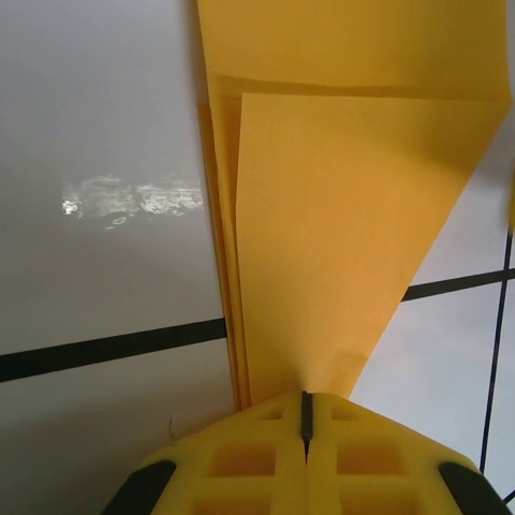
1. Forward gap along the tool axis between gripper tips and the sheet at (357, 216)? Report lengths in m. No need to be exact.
about 0.02 metres
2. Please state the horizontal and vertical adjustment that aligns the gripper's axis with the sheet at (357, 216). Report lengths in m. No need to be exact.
right: 0.01 metres / up: 0.04 metres
